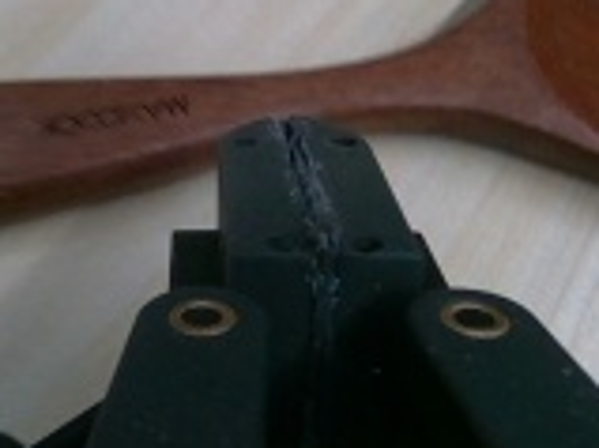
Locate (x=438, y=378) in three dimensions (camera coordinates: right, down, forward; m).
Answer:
(0.011, 0.012, 0.069)

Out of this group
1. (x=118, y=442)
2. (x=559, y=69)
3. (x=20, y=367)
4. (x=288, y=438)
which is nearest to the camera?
(x=118, y=442)

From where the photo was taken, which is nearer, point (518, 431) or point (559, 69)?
point (518, 431)

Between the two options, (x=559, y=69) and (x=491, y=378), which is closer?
(x=491, y=378)

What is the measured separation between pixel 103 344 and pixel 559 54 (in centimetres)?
10.0

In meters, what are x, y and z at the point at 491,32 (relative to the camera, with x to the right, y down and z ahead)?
(0.036, -0.037, 0.156)

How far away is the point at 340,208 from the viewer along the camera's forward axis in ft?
0.29

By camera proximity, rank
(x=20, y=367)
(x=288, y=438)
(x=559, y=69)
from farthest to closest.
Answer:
1. (x=559, y=69)
2. (x=20, y=367)
3. (x=288, y=438)

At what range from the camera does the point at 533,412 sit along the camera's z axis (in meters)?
0.06

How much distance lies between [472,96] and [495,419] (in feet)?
0.32

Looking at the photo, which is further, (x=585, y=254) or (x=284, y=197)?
(x=585, y=254)

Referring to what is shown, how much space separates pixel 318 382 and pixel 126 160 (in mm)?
64

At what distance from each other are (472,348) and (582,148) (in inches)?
3.70

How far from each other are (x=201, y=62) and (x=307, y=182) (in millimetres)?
72

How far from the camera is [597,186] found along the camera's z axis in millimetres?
167

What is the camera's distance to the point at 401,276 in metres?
0.08

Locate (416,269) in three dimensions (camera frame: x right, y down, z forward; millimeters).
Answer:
(11, 4, 80)

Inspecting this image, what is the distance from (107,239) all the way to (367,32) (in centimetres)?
6.9

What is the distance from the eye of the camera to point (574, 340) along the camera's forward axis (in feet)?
0.50

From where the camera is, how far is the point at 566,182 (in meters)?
0.17

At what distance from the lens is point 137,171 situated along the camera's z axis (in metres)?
0.13

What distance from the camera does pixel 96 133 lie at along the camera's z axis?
130 millimetres

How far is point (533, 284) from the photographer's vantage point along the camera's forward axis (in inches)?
6.13
